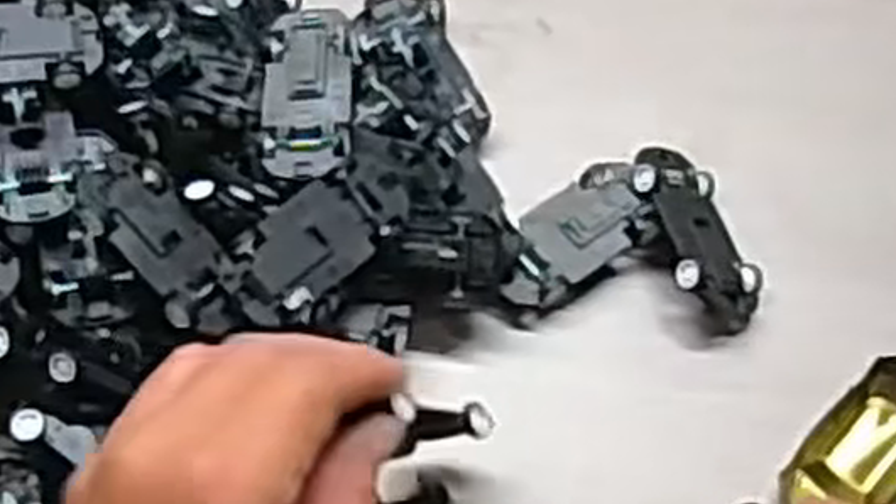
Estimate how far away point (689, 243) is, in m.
0.441
